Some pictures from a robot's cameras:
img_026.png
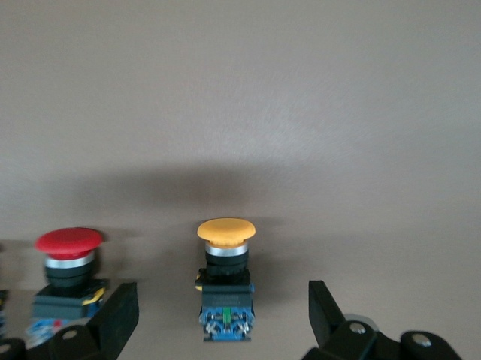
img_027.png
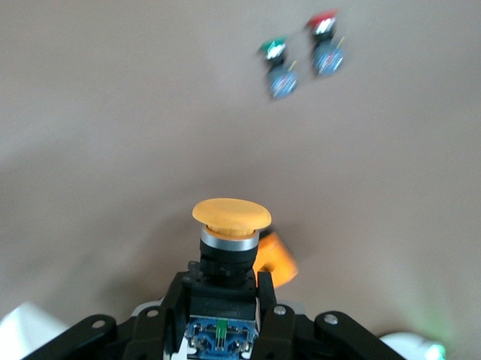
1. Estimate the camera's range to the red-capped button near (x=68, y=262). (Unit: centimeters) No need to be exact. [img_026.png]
19
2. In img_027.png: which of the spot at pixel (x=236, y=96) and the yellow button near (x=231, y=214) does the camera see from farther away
spot at pixel (x=236, y=96)
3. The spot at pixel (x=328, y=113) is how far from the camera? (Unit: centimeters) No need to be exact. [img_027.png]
47
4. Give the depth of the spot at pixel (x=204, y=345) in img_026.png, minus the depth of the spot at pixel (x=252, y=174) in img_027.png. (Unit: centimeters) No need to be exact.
-28
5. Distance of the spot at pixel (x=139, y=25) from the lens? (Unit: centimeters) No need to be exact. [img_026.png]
20
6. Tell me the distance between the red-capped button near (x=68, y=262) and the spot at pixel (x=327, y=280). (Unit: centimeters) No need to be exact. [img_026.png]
18
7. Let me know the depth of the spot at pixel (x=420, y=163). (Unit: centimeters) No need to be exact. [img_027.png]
49
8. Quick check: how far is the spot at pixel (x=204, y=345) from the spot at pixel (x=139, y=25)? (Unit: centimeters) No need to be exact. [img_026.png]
24
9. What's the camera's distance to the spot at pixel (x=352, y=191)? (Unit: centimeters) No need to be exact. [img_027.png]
51
